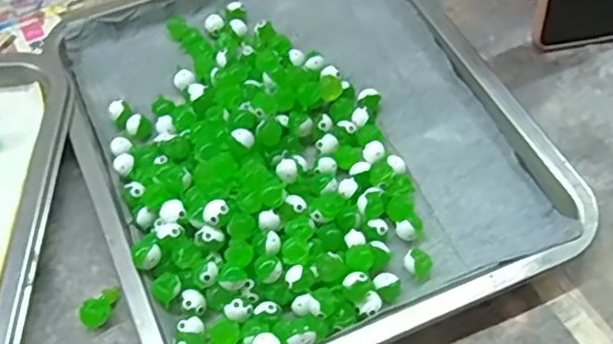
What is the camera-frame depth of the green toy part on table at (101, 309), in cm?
34.7
